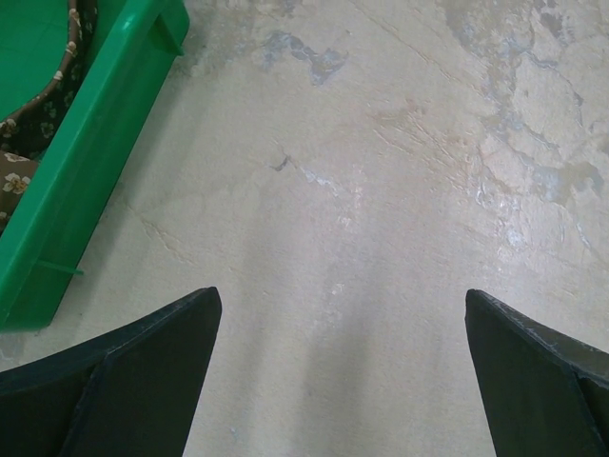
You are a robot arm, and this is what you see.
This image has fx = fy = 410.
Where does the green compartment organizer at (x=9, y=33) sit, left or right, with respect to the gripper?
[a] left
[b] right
a
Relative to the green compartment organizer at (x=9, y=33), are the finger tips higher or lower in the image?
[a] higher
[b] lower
b
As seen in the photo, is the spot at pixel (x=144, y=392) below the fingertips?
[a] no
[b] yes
b
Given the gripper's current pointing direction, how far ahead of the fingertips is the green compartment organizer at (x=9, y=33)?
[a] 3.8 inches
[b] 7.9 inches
b
